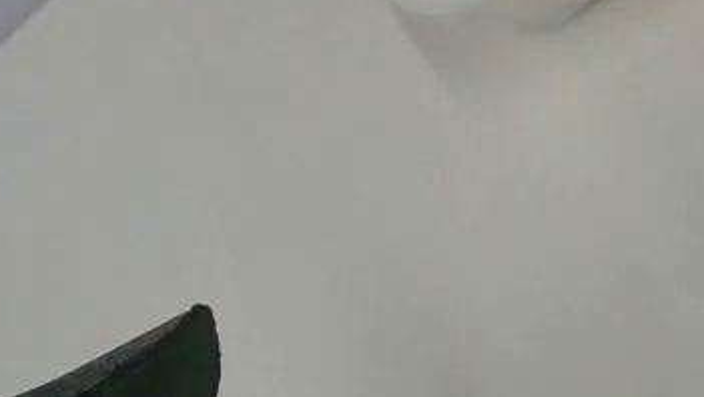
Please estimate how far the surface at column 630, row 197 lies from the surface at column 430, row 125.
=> around 12 cm
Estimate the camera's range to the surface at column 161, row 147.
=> around 55 cm
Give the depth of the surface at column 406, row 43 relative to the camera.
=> around 47 cm
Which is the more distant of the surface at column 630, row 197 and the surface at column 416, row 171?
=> the surface at column 416, row 171
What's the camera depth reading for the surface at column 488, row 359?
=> around 39 cm
